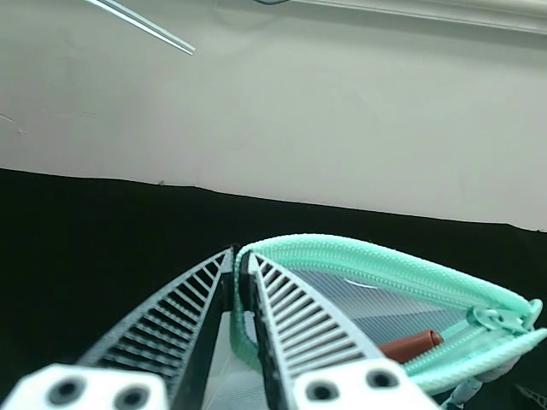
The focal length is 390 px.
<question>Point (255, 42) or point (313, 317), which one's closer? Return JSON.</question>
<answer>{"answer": "point (313, 317)"}</answer>
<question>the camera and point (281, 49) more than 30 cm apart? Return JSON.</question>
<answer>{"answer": true}</answer>
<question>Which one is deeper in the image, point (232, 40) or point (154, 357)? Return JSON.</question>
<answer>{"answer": "point (232, 40)"}</answer>
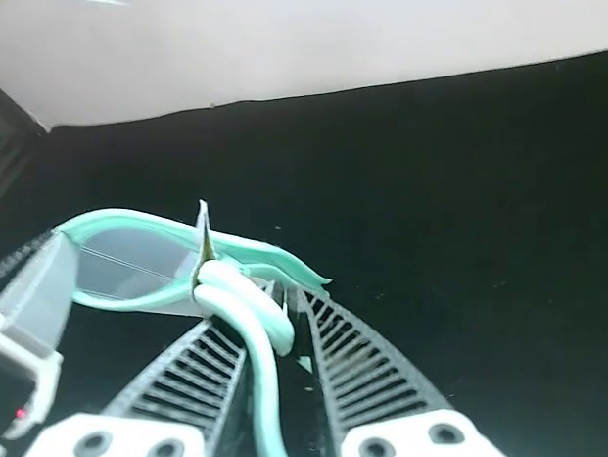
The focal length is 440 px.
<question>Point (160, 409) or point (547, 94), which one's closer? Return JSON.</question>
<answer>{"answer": "point (160, 409)"}</answer>
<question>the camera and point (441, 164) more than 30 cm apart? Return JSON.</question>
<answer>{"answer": true}</answer>
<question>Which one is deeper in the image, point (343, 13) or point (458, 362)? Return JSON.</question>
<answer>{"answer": "point (343, 13)"}</answer>
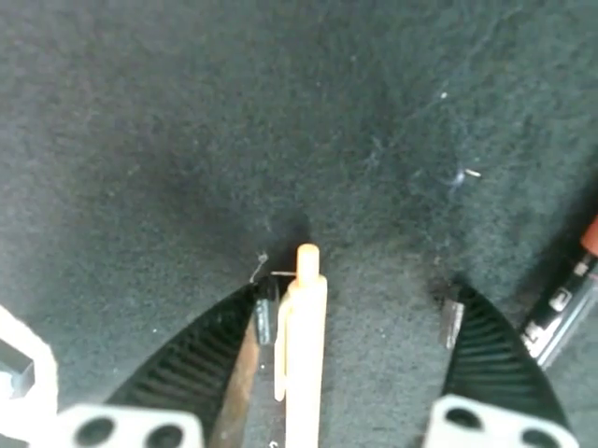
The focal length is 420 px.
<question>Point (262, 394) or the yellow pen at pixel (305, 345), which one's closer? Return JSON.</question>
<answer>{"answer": "yellow pen at pixel (305, 345)"}</answer>
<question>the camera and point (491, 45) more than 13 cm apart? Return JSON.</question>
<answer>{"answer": false}</answer>
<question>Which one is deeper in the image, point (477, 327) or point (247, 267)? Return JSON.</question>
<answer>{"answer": "point (247, 267)"}</answer>
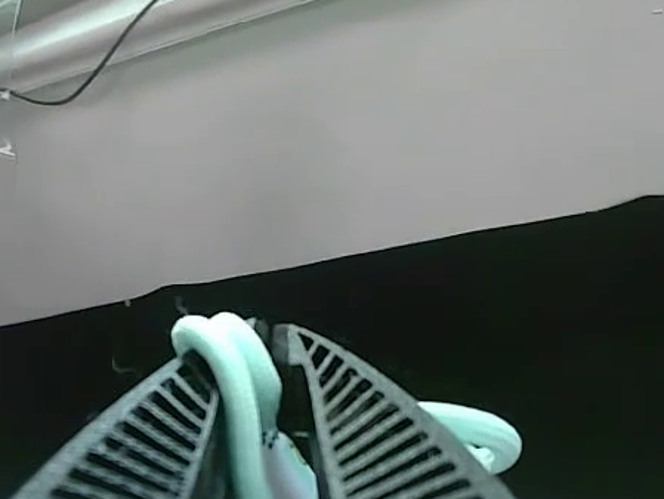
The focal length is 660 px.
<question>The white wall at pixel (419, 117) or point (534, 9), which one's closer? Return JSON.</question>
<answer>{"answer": "point (534, 9)"}</answer>
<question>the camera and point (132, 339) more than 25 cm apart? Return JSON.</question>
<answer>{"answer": true}</answer>
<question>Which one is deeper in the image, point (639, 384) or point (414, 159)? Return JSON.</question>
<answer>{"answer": "point (414, 159)"}</answer>
